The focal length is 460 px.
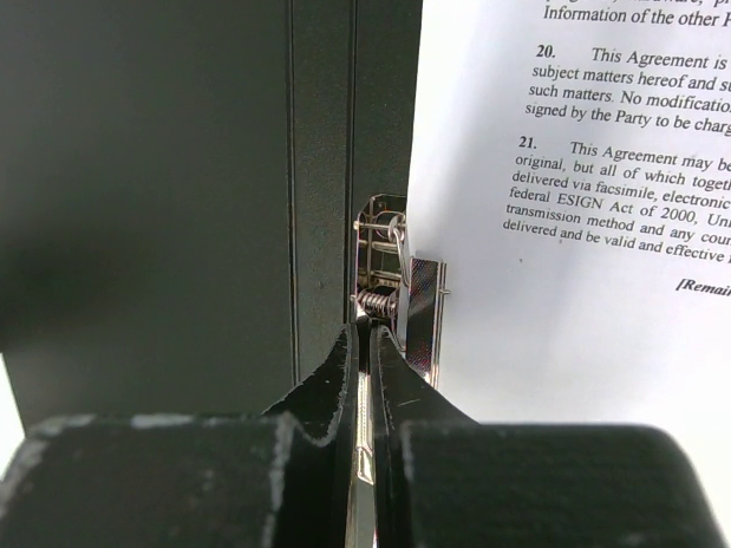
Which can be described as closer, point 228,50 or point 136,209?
point 228,50

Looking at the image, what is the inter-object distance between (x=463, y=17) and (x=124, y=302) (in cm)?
19.1

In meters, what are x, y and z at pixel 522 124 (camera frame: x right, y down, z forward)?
(0.041, -0.039, 0.121)

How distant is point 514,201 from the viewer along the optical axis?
128 mm

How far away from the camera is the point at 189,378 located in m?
0.218

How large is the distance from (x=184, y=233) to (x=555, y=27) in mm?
148

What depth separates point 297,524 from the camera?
4.0 centimetres

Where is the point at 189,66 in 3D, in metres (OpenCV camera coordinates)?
(-0.062, -0.073, 0.163)

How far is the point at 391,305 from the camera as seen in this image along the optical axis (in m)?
0.141

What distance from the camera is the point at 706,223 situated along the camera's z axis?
0.111 m

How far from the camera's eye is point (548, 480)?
30 millimetres

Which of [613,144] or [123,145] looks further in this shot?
[123,145]

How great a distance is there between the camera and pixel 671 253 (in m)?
0.117

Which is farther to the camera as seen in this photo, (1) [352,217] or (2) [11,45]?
(2) [11,45]

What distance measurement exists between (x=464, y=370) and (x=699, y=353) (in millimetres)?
65

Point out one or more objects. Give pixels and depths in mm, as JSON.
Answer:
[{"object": "black cover", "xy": [141, 195], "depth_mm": 193}, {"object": "thin white paper sheets", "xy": [578, 348], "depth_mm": 134}, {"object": "small metal spine clip", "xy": [386, 288], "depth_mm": 143}]

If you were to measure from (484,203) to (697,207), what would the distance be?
0.052m

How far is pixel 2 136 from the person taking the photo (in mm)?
222
